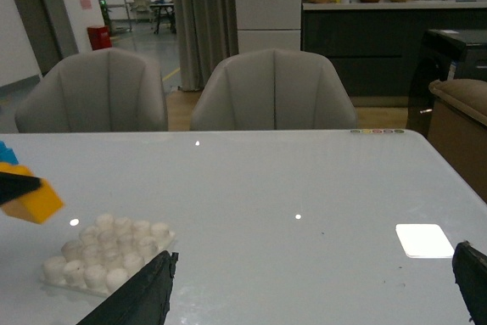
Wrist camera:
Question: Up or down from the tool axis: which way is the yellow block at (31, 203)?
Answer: down

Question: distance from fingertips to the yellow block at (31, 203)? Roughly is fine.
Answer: 0.33 metres

